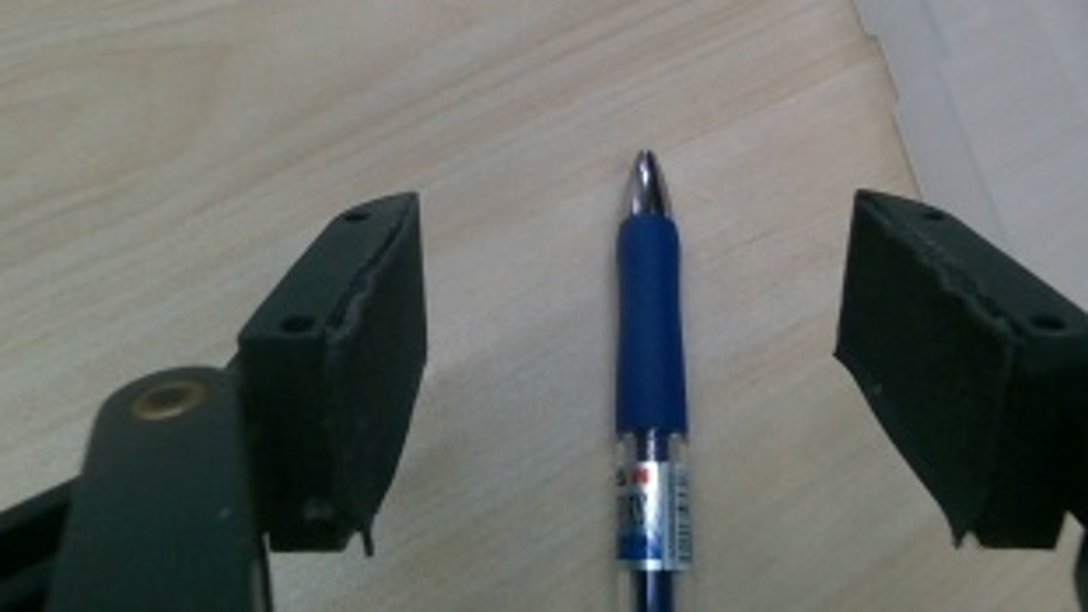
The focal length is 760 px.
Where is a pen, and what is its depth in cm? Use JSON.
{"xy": [652, 519], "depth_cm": 11.5}
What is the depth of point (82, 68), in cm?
15.5
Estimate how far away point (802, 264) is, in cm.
15.1
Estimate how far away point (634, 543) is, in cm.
11.5
